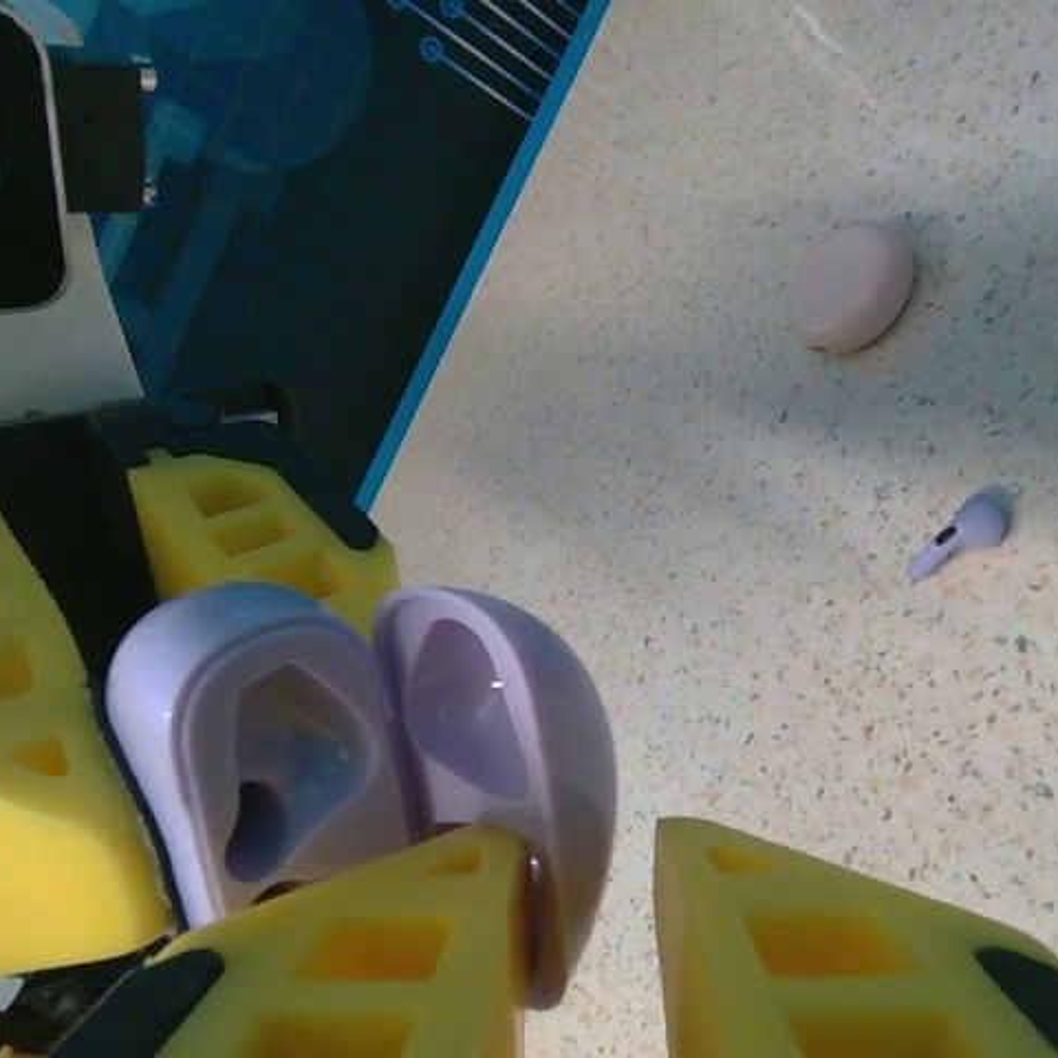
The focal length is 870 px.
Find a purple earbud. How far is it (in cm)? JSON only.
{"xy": [977, 527], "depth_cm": 24.3}
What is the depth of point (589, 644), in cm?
38.7
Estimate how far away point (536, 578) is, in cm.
44.4
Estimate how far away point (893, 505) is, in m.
0.28
